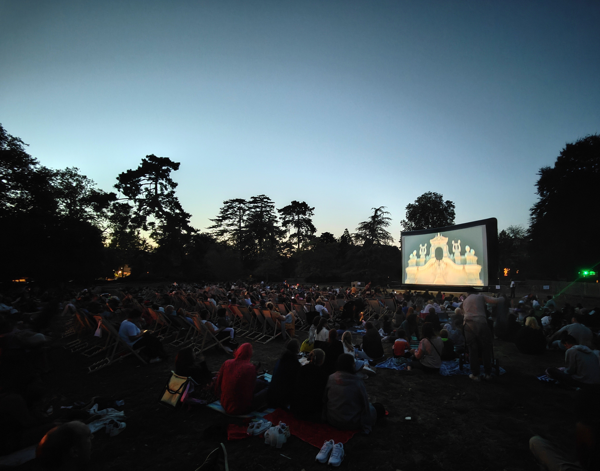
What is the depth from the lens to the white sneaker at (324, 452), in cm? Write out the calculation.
Edge pixels: (332, 439), (319, 462)
Physical size across the line of sight ≈ 25.5 cm
Apparent size = √((332 - 319)² + (462 - 439)²) = 26 px
Focal length ≈ 310 px
Distance from the camera = focal length · physical size / apparent size = 310 · 25.5 / 26 = 304.0 cm
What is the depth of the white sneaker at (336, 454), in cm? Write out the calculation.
Edge pixels: (341, 442), (333, 466)
Physical size across the line of sight ≈ 23.8 cm
Apparent size = √((341 - 333)² + (466 - 442)²) = 25 px
Distance from the camera = focal length · physical size / apparent size = 310 · 23.8 / 25 = 295.1 cm
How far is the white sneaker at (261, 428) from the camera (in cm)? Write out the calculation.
Edge pixels: (246, 431), (271, 422)
Physical size across the line of sight ≈ 30.7 cm
Apparent size = √((271 - 246)² + (431 - 422)²) = 27 px
Distance from the camera = focal length · physical size / apparent size = 310 · 30.7 / 27 = 352.5 cm
